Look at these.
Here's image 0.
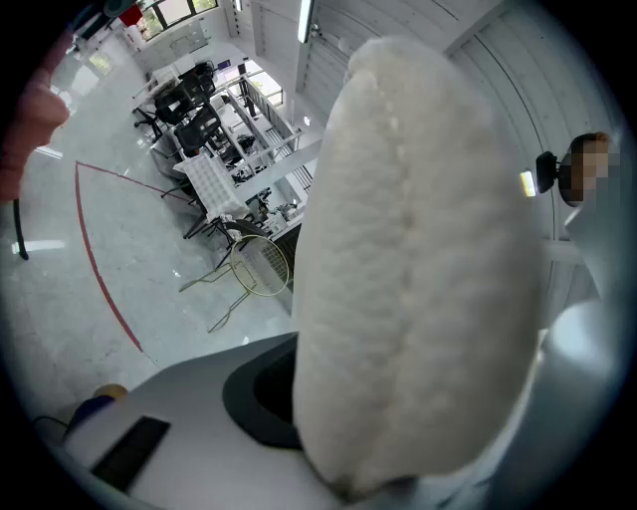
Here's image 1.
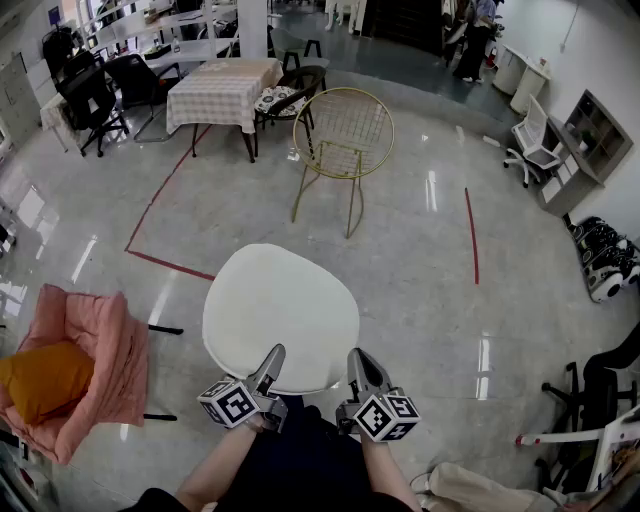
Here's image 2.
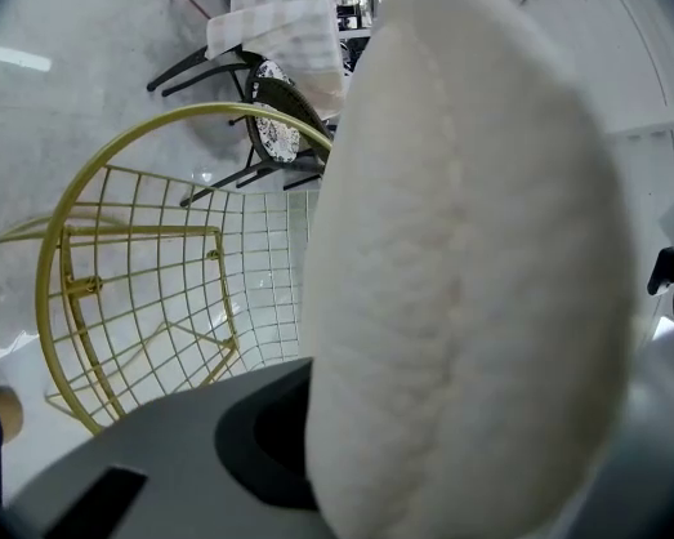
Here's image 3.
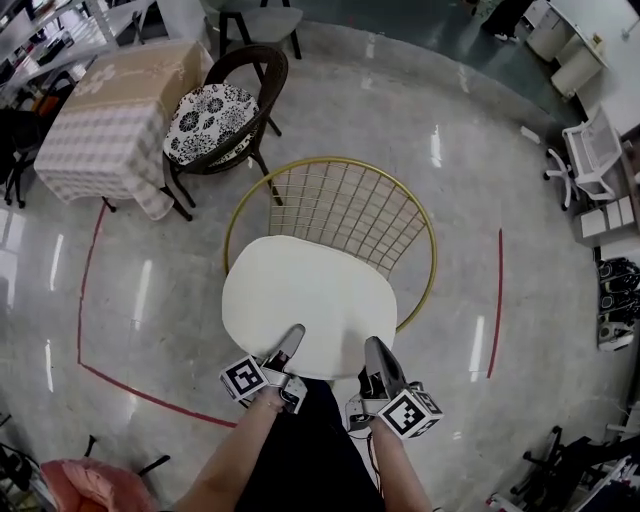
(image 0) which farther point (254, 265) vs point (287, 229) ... point (287, 229)
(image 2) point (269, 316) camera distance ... 4ft
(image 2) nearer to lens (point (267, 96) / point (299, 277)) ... point (267, 96)
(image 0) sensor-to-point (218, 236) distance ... 6ft
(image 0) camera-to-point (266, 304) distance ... 7ft
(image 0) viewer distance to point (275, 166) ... 7ft
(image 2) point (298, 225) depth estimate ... 6ft
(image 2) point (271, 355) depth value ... 4ft
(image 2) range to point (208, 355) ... 2ft
